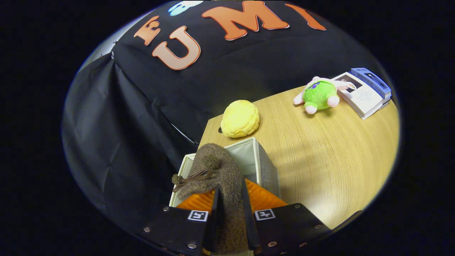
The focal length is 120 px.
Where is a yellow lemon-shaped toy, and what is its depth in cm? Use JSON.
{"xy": [240, 116], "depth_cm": 40.0}
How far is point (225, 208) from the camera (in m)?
0.094
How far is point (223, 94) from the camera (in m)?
0.655
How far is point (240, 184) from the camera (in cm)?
12.8
